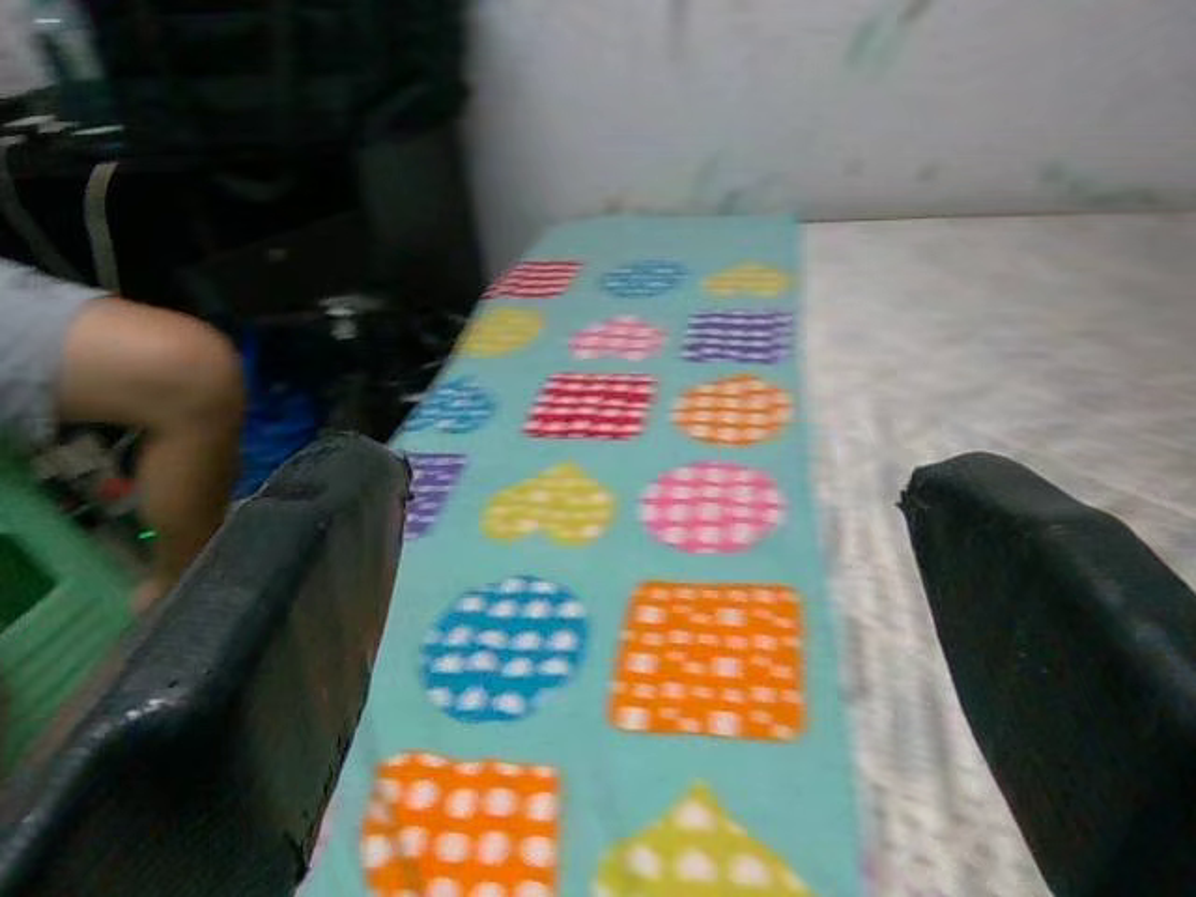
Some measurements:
Would a 0.07 m slot accommodate the yellow heart located at (563, 503) widthwise? Write 1 for yes and 0 for no.
=> 0
